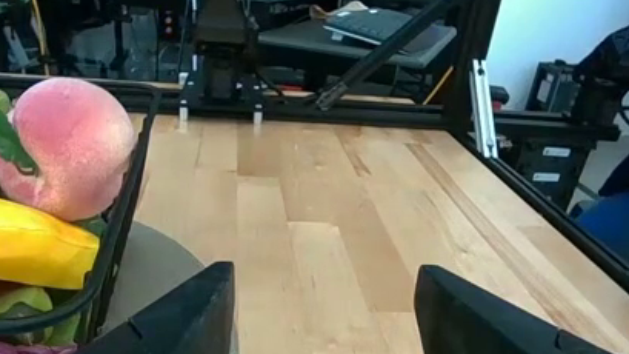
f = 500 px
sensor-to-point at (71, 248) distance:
235 mm.
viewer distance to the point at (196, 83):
753 mm.
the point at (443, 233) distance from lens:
518 mm.
